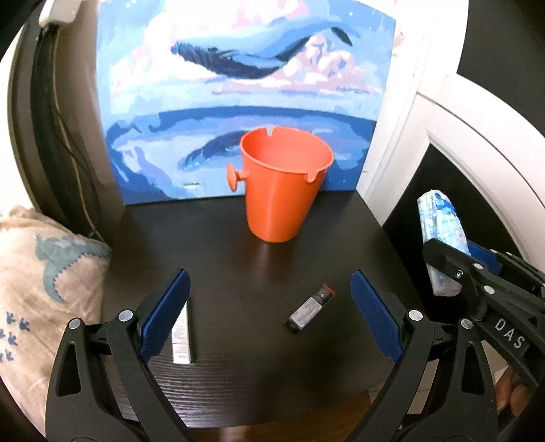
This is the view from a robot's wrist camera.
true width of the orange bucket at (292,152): 0.10 m
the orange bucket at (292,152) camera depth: 0.31 m
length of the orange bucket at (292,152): 0.17 m
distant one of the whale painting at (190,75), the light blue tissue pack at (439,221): the whale painting
